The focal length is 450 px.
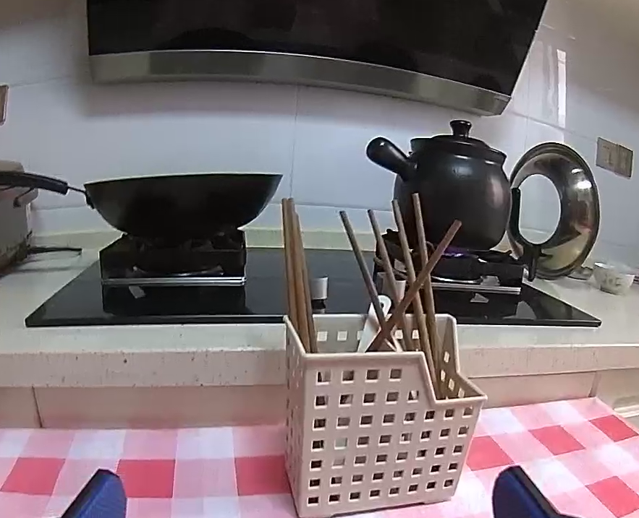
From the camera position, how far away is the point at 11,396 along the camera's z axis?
382 millimetres

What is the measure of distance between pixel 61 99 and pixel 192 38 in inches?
13.23

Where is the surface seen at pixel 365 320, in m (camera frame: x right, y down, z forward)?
(0.038, 0.050, 0.367)

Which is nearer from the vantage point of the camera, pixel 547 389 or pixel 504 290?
pixel 547 389

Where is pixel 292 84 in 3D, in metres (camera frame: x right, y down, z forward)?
(-0.057, -0.393, 0.948)

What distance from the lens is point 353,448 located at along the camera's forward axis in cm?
29.9

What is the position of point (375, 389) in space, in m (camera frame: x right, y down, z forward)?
(0.038, 0.088, 0.291)

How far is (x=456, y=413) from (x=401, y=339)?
0.082 meters

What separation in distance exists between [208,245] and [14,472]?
0.405m

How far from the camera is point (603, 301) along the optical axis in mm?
778

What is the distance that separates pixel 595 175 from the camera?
3.792ft

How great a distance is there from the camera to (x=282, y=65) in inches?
33.33

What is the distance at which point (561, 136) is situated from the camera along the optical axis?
1.108m

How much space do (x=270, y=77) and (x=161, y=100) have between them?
242mm

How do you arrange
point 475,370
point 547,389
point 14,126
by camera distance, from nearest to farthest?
1. point 475,370
2. point 547,389
3. point 14,126

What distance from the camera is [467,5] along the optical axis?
77.9 cm

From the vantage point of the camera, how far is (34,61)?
803 mm

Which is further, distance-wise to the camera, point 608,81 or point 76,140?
point 608,81

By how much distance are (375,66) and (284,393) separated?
2.336 feet

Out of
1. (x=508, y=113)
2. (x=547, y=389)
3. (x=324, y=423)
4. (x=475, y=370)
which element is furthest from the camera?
(x=508, y=113)

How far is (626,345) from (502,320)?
20.0cm

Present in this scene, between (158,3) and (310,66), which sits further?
(310,66)

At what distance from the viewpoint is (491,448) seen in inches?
16.52
